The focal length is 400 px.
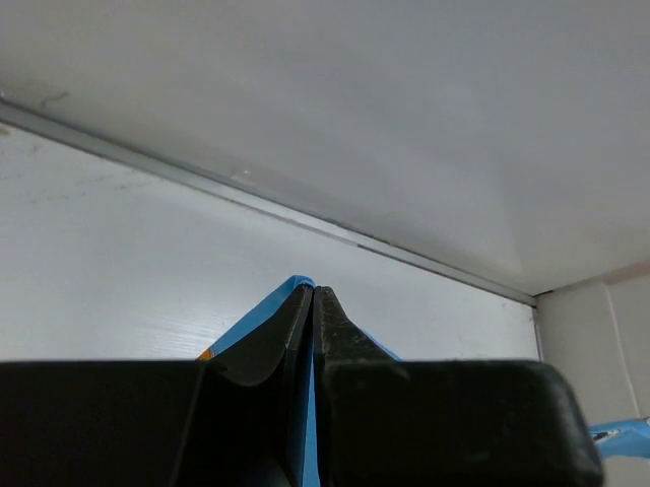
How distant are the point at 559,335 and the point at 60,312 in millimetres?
981

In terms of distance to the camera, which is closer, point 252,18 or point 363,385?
point 363,385

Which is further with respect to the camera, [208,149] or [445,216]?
[445,216]

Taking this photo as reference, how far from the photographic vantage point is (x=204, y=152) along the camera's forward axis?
1.779 ft

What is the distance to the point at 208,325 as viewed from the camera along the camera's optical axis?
52.2 centimetres

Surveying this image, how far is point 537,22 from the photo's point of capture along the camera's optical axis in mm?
359

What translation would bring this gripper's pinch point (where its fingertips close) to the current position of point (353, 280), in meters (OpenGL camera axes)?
(0.051, -0.038, -0.538)

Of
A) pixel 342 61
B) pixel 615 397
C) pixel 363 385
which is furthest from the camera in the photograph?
pixel 615 397

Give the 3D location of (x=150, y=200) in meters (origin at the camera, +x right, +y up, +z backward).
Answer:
(-0.241, 0.067, -0.539)

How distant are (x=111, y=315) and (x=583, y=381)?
0.92m

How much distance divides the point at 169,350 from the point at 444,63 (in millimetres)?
450

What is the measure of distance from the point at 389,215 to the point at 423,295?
19.5 centimetres

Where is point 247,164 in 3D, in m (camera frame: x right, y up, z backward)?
(-0.114, 0.119, -0.562)

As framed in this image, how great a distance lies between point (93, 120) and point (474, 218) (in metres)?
0.58

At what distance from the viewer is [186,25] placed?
1.232ft

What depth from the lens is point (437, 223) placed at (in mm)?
688

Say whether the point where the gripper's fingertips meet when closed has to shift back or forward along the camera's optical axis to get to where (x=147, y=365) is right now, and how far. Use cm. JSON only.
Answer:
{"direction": "back", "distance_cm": 11.5}

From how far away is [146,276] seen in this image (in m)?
0.50

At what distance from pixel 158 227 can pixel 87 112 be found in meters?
0.16

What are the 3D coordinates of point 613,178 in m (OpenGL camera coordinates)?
(0.406, 0.101, -0.558)

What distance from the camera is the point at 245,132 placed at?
0.50 metres

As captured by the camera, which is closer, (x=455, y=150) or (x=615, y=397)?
(x=455, y=150)

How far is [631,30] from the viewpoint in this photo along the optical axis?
0.36 m

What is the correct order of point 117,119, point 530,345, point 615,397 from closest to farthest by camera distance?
point 117,119
point 615,397
point 530,345

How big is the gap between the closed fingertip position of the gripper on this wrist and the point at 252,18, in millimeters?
324

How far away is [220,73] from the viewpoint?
424 millimetres

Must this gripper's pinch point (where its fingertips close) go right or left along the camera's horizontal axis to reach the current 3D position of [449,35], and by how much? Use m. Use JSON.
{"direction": "right", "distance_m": 0.121}
